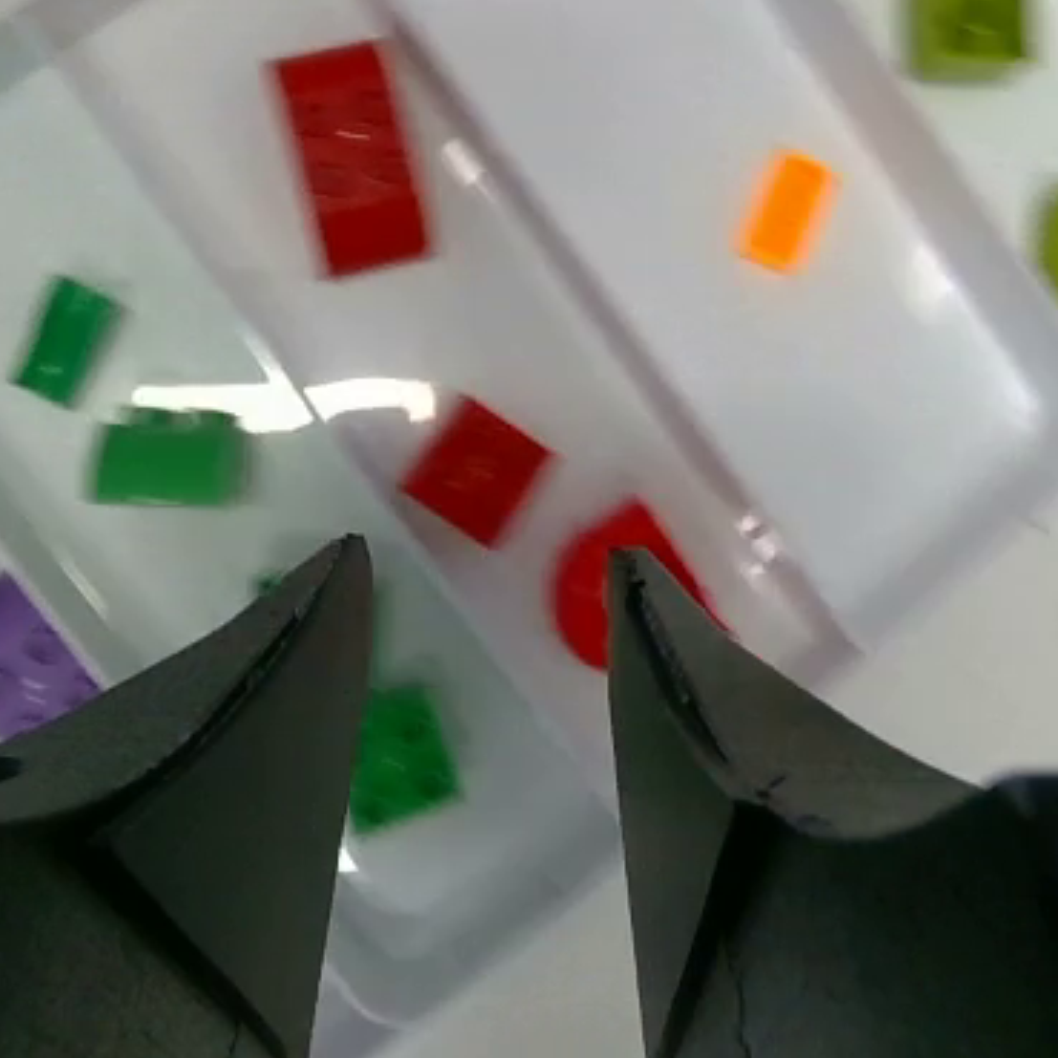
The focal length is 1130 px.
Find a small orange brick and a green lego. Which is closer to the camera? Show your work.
Small orange brick: pixel (798, 193), depth ≈ 33.0 cm
Green lego: pixel (78, 316), depth ≈ 29.6 cm
Depths: 29.6 < 33.0
Closer to the camera: green lego
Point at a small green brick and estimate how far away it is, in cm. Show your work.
Position in the image: (970, 1)
Edge pixels: (910, 18), (1030, 18)
Span in pixels = 1030 - 910 = 120 px
Actual span ≈ 3.7 cm
Depth = focal length * actual span / span in pixels = 1130 * 3.7 / 120 = 34.8 cm
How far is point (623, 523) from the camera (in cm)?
31.0
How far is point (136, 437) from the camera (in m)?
0.27
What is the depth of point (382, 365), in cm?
31.9
